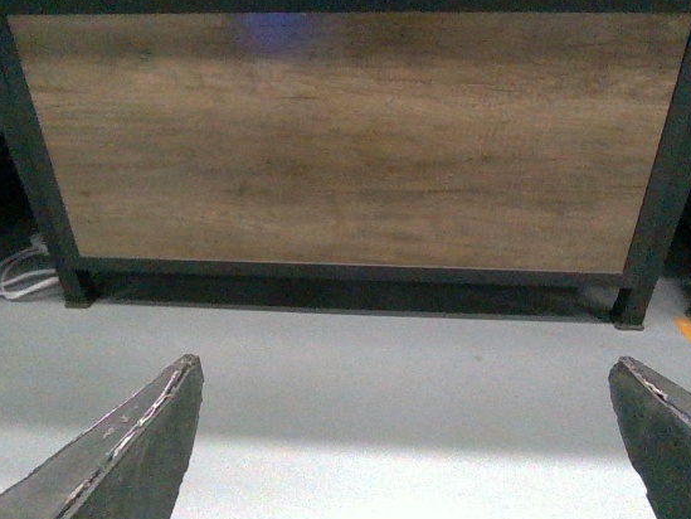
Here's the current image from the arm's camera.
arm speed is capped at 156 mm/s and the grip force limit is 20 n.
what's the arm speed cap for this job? the arm speed is capped at 156 mm/s.
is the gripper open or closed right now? it's open, with its two fingers wide apart.
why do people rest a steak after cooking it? resting helps the meat hold on to its juices when you cut it.
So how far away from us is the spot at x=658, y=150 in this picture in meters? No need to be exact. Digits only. 0.74
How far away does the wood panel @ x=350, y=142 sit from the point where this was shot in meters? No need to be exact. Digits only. 0.78
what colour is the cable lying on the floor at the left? the cable is white.
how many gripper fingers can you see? two fingers
